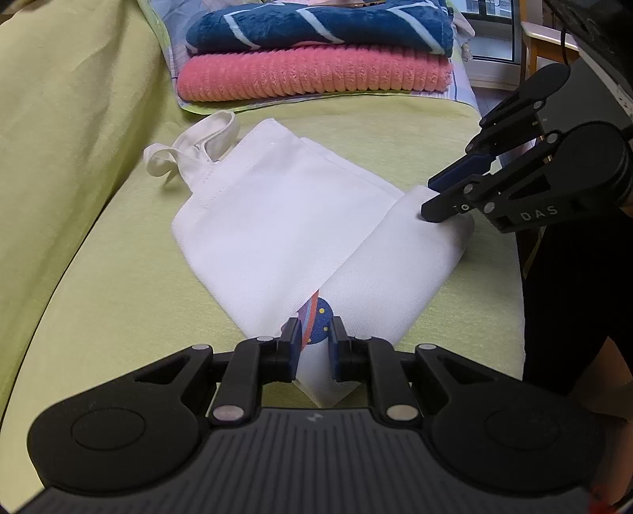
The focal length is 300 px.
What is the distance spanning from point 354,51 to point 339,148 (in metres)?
0.17

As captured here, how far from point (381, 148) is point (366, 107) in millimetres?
108

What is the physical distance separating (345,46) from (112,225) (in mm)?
444

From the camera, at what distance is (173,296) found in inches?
10.38

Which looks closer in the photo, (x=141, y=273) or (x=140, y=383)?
(x=140, y=383)

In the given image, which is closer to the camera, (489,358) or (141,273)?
(489,358)

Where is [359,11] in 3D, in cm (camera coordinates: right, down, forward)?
(6.2, -36.6, 33.6)

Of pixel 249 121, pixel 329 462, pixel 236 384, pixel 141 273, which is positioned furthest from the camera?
pixel 249 121

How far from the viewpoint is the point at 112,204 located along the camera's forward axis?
1.309 ft

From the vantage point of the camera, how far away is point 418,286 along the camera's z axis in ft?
0.67

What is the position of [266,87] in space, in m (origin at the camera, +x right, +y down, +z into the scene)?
(-0.083, -0.261, 0.413)

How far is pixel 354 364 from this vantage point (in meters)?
0.10

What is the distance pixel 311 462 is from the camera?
0.151ft

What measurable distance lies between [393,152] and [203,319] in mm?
271

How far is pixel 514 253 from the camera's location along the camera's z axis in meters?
0.22

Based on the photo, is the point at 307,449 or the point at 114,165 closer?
the point at 307,449

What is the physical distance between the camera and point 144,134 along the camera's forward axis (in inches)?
17.65

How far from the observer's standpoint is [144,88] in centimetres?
39.2

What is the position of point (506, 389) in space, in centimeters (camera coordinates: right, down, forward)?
(5.0, 3.6, 6.1)

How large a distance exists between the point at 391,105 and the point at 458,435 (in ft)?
1.41

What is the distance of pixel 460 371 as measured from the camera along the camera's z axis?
78 mm

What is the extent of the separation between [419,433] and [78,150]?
1.642 ft

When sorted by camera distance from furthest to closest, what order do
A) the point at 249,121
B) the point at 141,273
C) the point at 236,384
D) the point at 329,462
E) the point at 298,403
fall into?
1. the point at 249,121
2. the point at 141,273
3. the point at 298,403
4. the point at 236,384
5. the point at 329,462
